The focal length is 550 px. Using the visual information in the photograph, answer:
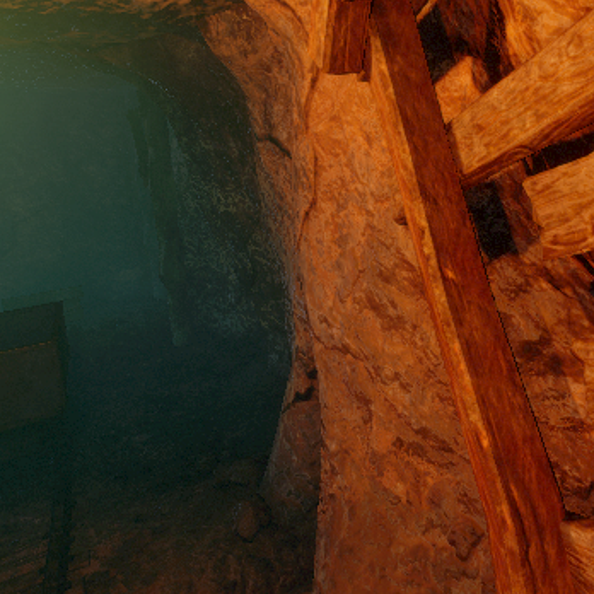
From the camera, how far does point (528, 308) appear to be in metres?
2.34

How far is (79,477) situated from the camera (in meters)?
6.30

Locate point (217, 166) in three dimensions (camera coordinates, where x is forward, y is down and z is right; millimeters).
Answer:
(6859, -1655, -949)

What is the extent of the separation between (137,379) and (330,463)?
222 inches

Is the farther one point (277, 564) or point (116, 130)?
point (116, 130)

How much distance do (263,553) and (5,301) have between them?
7.42m

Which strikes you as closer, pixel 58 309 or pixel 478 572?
pixel 478 572

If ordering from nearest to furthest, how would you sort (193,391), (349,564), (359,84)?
(359,84)
(349,564)
(193,391)

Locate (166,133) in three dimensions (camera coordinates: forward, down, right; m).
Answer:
(8.94, -2.67, -2.05)

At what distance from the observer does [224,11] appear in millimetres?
4362

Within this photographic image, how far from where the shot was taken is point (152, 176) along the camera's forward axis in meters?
9.04

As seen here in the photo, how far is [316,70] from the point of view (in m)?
3.24

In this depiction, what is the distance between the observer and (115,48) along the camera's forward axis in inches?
231

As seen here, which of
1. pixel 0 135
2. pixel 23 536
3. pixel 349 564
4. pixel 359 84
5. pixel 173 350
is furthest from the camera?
pixel 0 135

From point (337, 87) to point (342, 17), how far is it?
1404 millimetres

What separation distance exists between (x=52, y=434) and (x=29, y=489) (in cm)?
51

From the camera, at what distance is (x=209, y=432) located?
22.4 feet

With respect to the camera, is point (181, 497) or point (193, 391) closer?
point (181, 497)

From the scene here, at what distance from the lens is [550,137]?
139 cm

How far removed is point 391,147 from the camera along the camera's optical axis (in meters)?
1.86

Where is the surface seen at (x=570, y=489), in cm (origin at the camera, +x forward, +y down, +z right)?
(236, 82, 120)

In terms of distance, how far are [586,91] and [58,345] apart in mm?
5944

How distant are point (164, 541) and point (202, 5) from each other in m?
4.42
